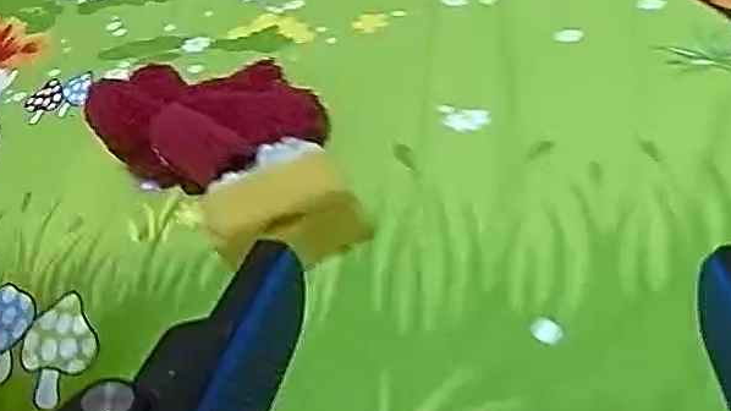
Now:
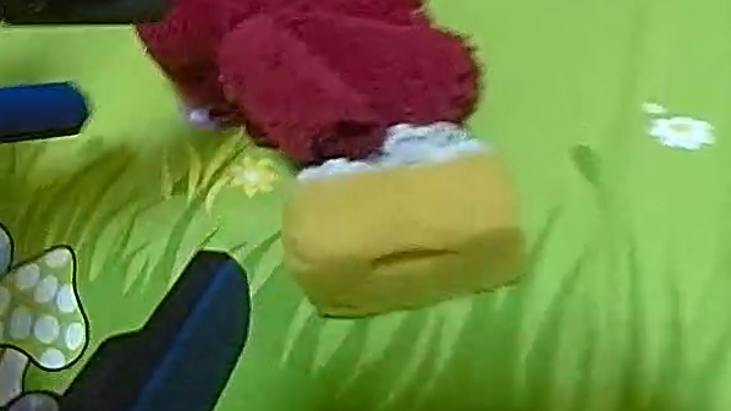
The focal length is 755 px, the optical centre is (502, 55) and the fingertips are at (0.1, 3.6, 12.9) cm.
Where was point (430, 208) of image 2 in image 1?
[288, 190]
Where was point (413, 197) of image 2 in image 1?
[276, 186]
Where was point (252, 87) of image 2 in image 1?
[173, 149]
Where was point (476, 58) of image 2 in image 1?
[321, 102]
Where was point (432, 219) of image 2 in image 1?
[290, 196]
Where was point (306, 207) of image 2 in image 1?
[215, 205]
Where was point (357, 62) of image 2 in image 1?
[239, 119]
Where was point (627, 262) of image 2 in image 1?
[437, 209]
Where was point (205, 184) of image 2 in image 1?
[160, 227]
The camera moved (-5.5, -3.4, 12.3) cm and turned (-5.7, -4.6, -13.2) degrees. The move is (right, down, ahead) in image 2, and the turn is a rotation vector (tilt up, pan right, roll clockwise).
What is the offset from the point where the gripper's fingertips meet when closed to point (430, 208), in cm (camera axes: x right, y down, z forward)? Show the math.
Same point in image 1: (288, 190)
Lens distortion: small
Corrected for the turn = (288, 190) rotated by (5.7, 4.6, 13.2) degrees = (338, 68)
Parallax in y = 68 - 208 = -140 px
Pixels from centre = 68 - 55 = 13 px
Depth = (focal length · move down - pixels from centre · move ahead) / parallax = (755 · (-3.4) - 13 · 12.3) / (-140) = (-2567 - 159.9) / (-140) = -2726.9 / (-140) = 19.5 cm
Right of the camera = (x - centre x) · depth / focal length = (430 - 502) · 19.5 / 755 = -1.9 cm
Down from the camera = (y - centre y) · depth / focal length = (208 - 55) · 19.5 / 755 = 4.0 cm
Offset = (right, down, depth) - fingertips = (-1.9, 4.0, 19.5) - (0.1, 3.6, 12.9) = (-2.0, 0.4, 6.6) cm
Between the fingers? no
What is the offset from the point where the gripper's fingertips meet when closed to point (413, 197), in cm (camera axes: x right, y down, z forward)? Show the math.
Same point in image 1: (276, 186)
Lens distortion: small
Corrected for the turn = (276, 186) rotated by (5.7, 4.6, 13.2) degrees = (327, 62)
Parallax in y = 62 - 197 = -135 px
Pixels from centre = 62 - 55 = 7 px
Depth = (focal length · move down - pixels from centre · move ahead) / parallax = (755 · (-3.4) - 7 · 12.3) / (-135) = (-2567 - 86.1) / (-135) = -2653.1 / (-135) = 19.7 cm
Right of the camera = (x - centre x) · depth / focal length = (413 - 502) · 19.7 / 755 = -2.3 cm
Down from the camera = (y - centre y) · depth / focal length = (197 - 55) · 19.7 / 755 = 3.7 cm
Offset = (right, down, depth) - fingertips = (-2.3, 3.7, 19.7) - (0.1, 3.6, 12.9) = (-2.4, 0.1, 6.8) cm
Between the fingers? no
